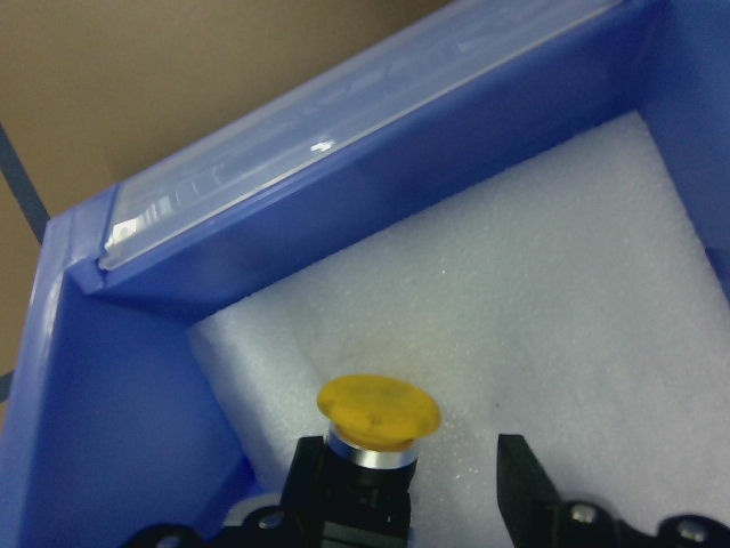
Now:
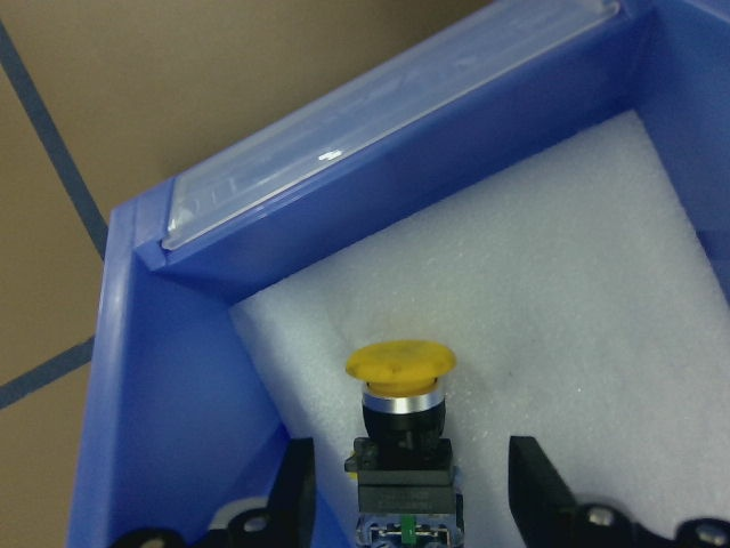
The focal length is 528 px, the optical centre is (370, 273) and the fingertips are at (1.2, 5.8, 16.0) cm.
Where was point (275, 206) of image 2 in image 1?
[229, 220]
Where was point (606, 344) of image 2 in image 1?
[603, 372]
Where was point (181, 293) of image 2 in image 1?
[125, 317]
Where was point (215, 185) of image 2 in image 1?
[164, 193]
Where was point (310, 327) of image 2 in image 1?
[276, 351]
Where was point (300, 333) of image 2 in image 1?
[264, 358]
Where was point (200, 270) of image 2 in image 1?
[145, 290]
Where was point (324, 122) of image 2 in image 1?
[304, 115]
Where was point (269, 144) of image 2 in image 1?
[229, 143]
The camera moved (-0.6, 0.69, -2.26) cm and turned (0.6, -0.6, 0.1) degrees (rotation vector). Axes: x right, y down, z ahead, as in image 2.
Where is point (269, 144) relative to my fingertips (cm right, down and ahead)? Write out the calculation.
Same point in image 1: (229, 143)
Lens distortion: small
Corrected for the turn = (229, 143) rotated by (-0.6, 0.6, -0.1) degrees = (235, 149)
Disparity in x = 235 - 269 = -34 px
Pixels from centre = 235 - 370 = -135 px
Depth = (focal length * move right - pixels from centre * move ahead) / disparity = (528 * (-0.6) - (-135) * (-2.26)) / (-34) = (-316.8 - 305.1) / (-34) = -621.9 / (-34) = 18.3 cm
Right of the camera = (x - centre x) * depth / focal length = (269 - 370) * 18.3 / 528 = -3.5 cm
Down from the camera = (y - centre y) * depth / focal length = (144 - 273) * 18.3 / 528 = -4.5 cm
From the fingertips = (right, down, depth) - fingertips = (-3.5, -4.5, 18.3) - (1.2, 5.8, 16.0) = (-4.7, -10.3, 2.3) cm
Is that point where the fingertips would close? no
